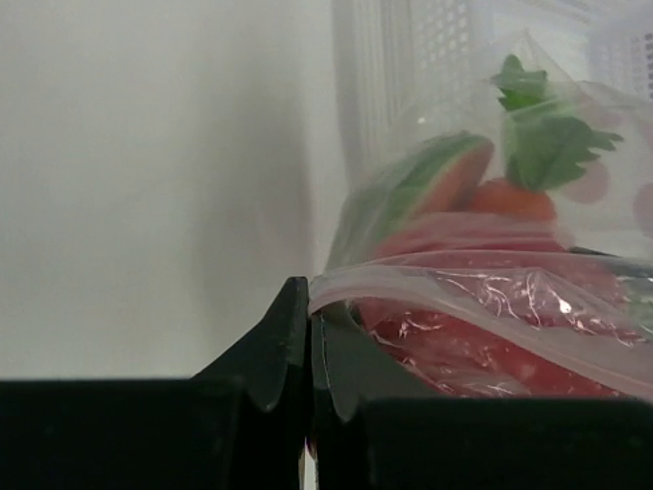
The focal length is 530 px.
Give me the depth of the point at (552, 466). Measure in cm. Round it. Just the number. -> 3
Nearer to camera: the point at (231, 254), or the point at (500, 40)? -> point at (231, 254)
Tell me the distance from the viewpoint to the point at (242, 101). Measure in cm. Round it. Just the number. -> 34
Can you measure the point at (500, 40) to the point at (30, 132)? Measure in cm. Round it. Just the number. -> 42
